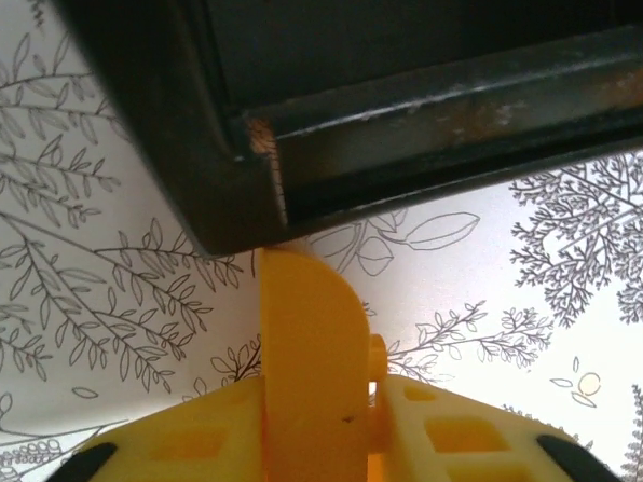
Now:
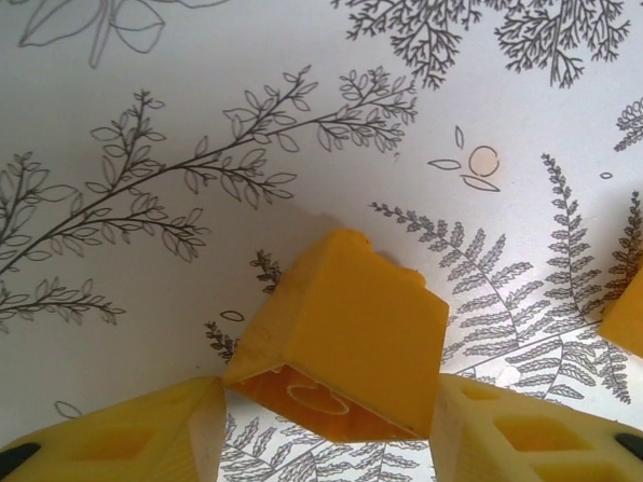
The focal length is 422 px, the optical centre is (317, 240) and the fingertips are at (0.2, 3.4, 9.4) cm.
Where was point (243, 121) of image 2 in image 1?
[428, 333]
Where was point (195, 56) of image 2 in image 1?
[407, 283]
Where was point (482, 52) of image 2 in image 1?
[605, 306]
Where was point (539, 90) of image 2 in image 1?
[640, 338]
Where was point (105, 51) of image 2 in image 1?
[346, 269]
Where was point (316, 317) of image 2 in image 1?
out of view
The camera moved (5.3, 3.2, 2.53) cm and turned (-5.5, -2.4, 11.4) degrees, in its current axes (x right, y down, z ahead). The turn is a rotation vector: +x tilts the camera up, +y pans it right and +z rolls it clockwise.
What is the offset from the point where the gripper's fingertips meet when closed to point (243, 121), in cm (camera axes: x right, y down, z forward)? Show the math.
In image 1: (428, 333)
Lens distortion: small
Without the rotation = (428, 333) rotated by (5.5, 2.4, -11.4) degrees = (458, 267)
Parallax in x = 458 − 243 = 215 px
Pixels from centre = 458 − 317 = 141 px
Depth = (focal length × move right − pixels from centre × move ahead) / parallax = (422 × 5.3 − 141 × 2.53) / 215 = (2236.6 − 356.73) / 215 = 1879.87 / 215 = 8.7 cm
Right of the camera = (x − centre x) × depth / focal length = (243 − 317) × 8.7 / 422 = -1.5 cm
Down from the camera = (y − centre y) × depth / focal length = (121 − 240) × 8.7 / 422 = -2.5 cm
Offset = (right, down, depth) − fingertips = (-1.5, -2.5, 8.7) − (0.2, 3.4, 9.4) = (-1.7, -5.9, -0.7) cm
Is that point where the fingertips would close? no
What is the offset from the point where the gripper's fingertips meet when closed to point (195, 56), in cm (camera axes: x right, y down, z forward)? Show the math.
In image 1: (407, 283)
Lens distortion: small
Without the rotation = (407, 283) rotated by (5.5, 2.4, -11.4) degrees = (428, 222)
Parallax in x = 428 − 195 = 233 px
Pixels from centre = 428 − 317 = 111 px
Depth = (focal length × move right − pixels from centre × move ahead) / parallax = (422 × 5.3 − 111 × 2.53) / 233 = (2236.6 − 280.83) / 233 = 1955.77 / 233 = 8.4 cm
Right of the camera = (x − centre x) × depth / focal length = (195 − 317) × 8.4 / 422 = -2.4 cm
Down from the camera = (y − centre y) × depth / focal length = (56 − 240) × 8.4 / 422 = -3.7 cm
Offset = (right, down, depth) − fingertips = (-2.4, -3.7, 8.4) − (0.2, 3.4, 9.4) = (-2.6, -7.1, -1.0) cm
Is that point where the fingertips would close? no
